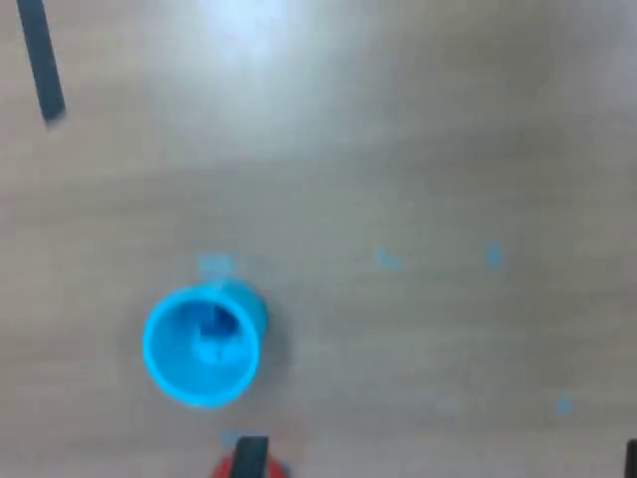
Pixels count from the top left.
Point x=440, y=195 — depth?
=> 53.1 cm
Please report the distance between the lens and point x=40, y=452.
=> 63.3 cm
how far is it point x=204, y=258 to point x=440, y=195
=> 22.3 cm
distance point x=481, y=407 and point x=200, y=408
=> 27.0 cm
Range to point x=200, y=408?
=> 60.3 cm
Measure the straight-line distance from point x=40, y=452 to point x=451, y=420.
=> 41.8 cm
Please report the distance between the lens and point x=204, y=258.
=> 56.7 cm
